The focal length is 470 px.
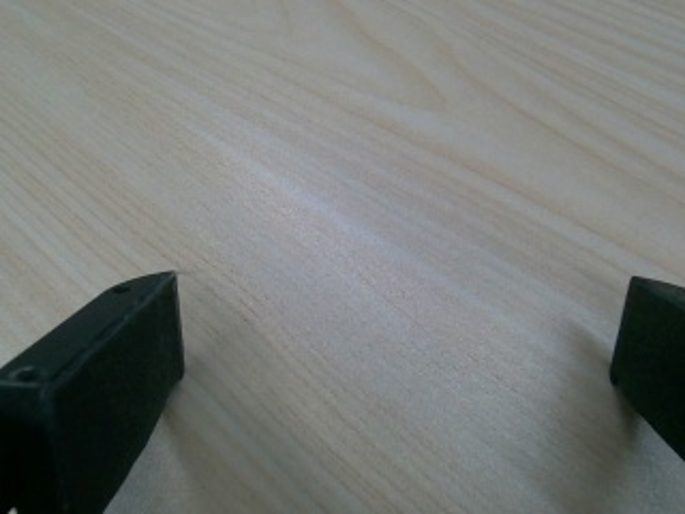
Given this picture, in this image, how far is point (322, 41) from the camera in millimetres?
148

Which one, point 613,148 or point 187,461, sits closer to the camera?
point 187,461

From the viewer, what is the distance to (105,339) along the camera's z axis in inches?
2.41

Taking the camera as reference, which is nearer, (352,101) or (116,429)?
(116,429)

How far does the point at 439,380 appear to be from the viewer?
0.098 m

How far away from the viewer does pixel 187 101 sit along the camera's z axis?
0.137 metres

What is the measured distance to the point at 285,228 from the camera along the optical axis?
0.382 ft

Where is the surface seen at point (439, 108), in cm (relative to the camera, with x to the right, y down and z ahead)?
(2.8, -4.3, 13.4)

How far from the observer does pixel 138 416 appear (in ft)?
0.231

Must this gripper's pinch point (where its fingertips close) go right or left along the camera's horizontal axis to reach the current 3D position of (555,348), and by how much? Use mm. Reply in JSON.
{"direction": "right", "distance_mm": 36}

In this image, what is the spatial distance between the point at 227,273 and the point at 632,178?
0.107 metres

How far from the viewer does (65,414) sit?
2.10 inches

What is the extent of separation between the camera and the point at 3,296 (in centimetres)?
11.0

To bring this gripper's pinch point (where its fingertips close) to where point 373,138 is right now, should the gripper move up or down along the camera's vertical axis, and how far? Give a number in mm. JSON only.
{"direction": "up", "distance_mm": 39}

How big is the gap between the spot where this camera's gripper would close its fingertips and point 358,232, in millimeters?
15

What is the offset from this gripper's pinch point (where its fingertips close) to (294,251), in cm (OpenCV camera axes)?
(-2.2, -0.8, 0.1)

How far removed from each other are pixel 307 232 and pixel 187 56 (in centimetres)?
7.6

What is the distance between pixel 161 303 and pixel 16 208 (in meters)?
0.076

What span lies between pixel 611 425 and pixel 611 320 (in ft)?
0.076

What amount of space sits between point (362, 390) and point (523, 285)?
0.146 feet

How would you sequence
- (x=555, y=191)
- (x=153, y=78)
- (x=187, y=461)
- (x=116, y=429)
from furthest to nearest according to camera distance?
(x=153, y=78), (x=555, y=191), (x=187, y=461), (x=116, y=429)

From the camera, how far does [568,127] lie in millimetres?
129

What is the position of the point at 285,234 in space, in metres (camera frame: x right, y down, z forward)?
(-0.014, -0.006, 0.116)

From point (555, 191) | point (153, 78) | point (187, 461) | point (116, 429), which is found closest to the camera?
point (116, 429)

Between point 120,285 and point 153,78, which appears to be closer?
point 120,285

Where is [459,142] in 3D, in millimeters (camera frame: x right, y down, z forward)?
(32, -32, 128)

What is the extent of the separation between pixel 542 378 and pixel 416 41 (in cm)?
10.8
